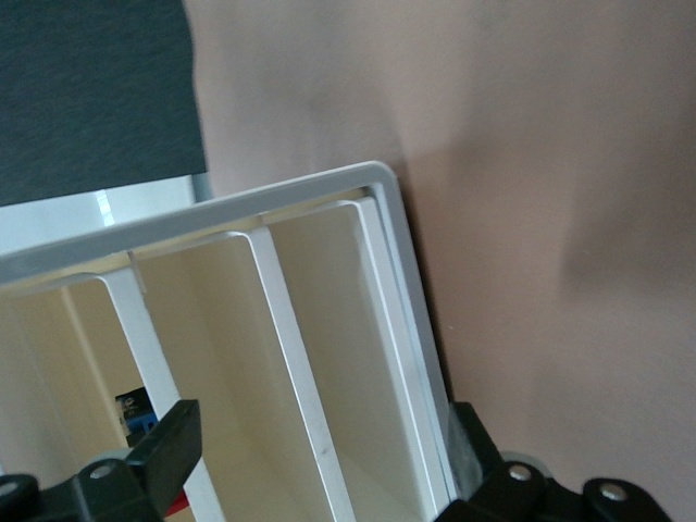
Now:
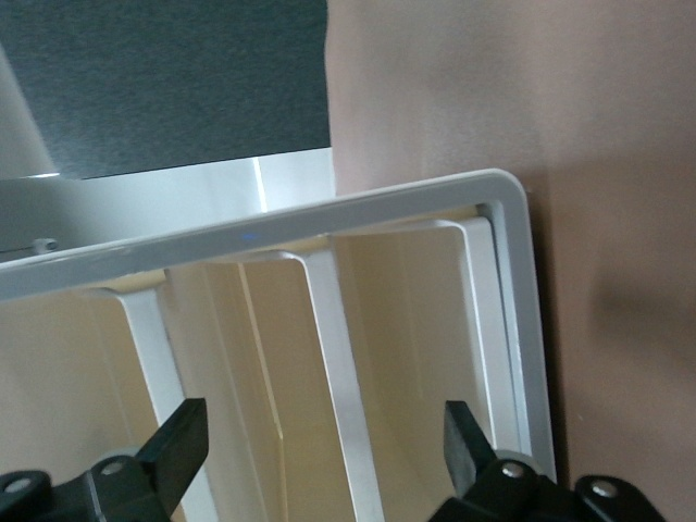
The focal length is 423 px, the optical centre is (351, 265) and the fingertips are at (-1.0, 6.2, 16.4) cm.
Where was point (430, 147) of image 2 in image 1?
[313, 153]
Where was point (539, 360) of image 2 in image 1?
[423, 308]
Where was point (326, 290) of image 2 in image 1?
[267, 258]
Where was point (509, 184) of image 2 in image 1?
[384, 171]
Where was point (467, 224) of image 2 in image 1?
[360, 201]
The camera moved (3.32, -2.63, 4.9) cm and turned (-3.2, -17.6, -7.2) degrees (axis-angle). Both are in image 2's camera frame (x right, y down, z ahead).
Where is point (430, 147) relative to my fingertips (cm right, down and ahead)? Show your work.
Same point in image 1: (313, 153)
Lens distortion: small
Corrected for the turn = (313, 153) rotated by (3.2, 17.6, 7.2) degrees = (461, 128)
Shift in x = 461 - 430 = 31 px
Pixels from centre = 461 - 351 = 110 px
Depth = (focal length * move right - pixels from centre * move ahead) / shift = (423 * 3.32 - 110 * 4.9) / 31 = (1404.36 - 539) / 31 = 865.36 / 31 = 27.9 cm
Right of the camera = (x - centre x) * depth / focal length = (430 - 351) * 27.9 / 423 = 5.2 cm
Down from the camera = (y - centre y) * depth / focal length = (147 - 265) * 27.9 / 423 = -7.8 cm
From the fingertips = (right, down, depth) - fingertips = (5.2, -7.8, 27.9) - (-1.0, 6.2, 16.4) = (6.2, -14.0, 11.5) cm
Would the fingertips close on that exact spot? no
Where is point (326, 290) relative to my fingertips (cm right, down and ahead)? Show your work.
Same point in image 1: (267, 258)
Lens distortion: small
Corrected for the turn = (267, 258) rotated by (3.2, 17.6, 7.2) degrees = (401, 232)
Shift in x = 401 - 326 = 75 px
Pixels from centre = 401 - 351 = 50 px
Depth = (focal length * move right - pixels from centre * move ahead) / shift = (423 * 3.32 - 50 * 4.9) / 75 = (1404.36 - 245) / 75 = 1159.36 / 75 = 15.5 cm
Right of the camera = (x - centre x) * depth / focal length = (326 - 351) * 15.5 / 423 = -0.9 cm
Down from the camera = (y - centre y) * depth / focal length = (290 - 265) * 15.5 / 423 = 0.9 cm
From the fingertips = (right, down, depth) - fingertips = (-0.9, 0.9, 15.5) - (-1.0, 6.2, 16.4) = (0.1, -5.3, -0.9) cm
Would the fingertips close on that exact spot? no
